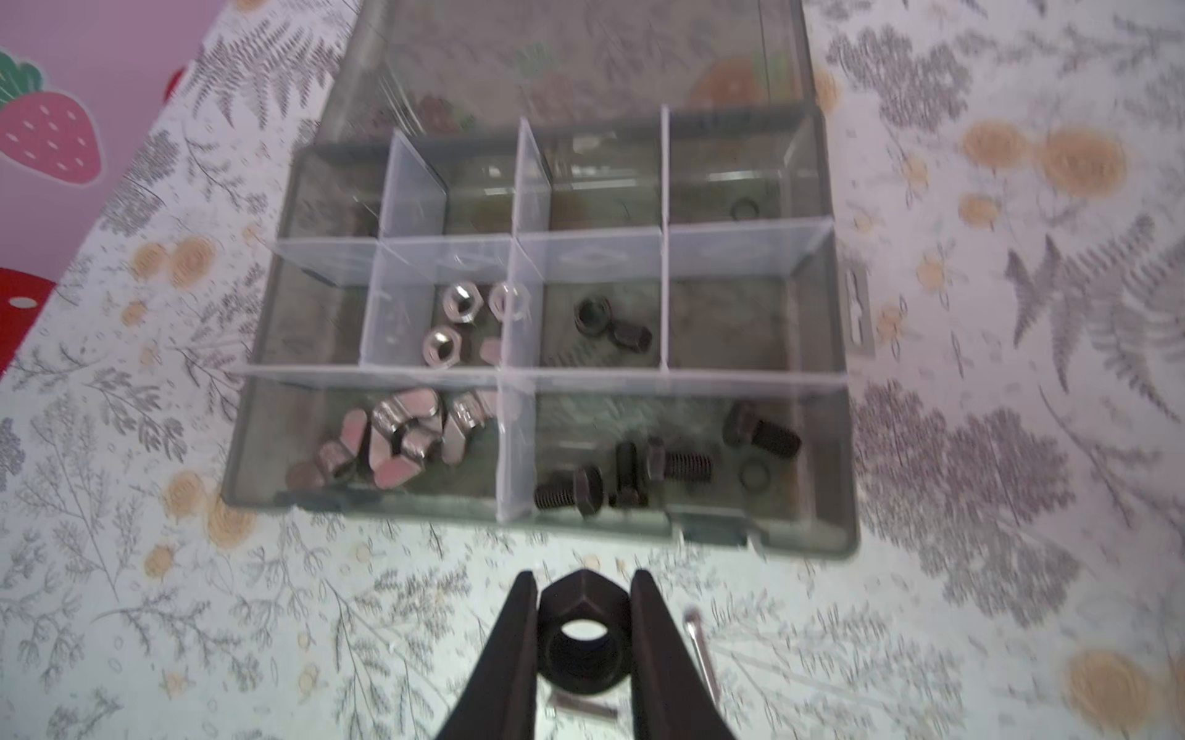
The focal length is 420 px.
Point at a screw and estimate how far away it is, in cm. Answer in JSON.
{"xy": [668, 466], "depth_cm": 20.8}
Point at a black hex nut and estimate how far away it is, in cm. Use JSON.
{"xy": [586, 666], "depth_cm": 9.0}
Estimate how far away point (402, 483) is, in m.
0.23
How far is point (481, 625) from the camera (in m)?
0.23
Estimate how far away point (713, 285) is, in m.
0.24
